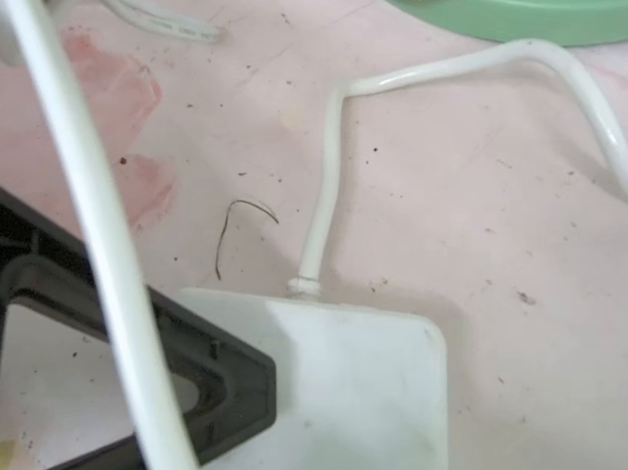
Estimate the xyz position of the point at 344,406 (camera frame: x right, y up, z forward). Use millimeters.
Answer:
(8, -42, 138)

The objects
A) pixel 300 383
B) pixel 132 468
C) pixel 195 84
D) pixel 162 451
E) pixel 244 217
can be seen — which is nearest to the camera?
pixel 162 451

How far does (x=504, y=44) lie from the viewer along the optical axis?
8.61 inches

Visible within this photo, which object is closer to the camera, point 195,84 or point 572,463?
point 572,463

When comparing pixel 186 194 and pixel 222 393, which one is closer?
pixel 222 393

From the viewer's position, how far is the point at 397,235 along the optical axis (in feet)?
0.599

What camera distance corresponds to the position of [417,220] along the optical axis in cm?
18.5

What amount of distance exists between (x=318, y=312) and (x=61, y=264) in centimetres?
7.1

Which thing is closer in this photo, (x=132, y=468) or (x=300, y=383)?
(x=132, y=468)

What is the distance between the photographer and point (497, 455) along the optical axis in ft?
0.507

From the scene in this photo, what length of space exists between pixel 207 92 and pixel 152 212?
5.5cm

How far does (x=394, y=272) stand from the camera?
177mm

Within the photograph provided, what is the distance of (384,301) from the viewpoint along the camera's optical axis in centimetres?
17.2

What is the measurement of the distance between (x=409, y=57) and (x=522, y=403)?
13.3 centimetres

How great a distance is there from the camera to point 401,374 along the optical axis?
0.463 ft

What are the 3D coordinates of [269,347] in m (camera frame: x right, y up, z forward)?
(-0.013, -0.029, 0.143)

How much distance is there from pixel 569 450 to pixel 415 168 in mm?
98

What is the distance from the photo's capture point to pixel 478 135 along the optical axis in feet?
0.667

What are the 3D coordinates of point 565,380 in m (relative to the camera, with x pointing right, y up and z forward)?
(0.076, -0.042, 0.165)

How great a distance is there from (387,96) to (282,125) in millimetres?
44

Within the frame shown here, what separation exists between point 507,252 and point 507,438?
57mm

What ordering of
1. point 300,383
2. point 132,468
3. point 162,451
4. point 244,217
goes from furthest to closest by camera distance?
1. point 244,217
2. point 300,383
3. point 132,468
4. point 162,451

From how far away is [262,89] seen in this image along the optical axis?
0.687 ft
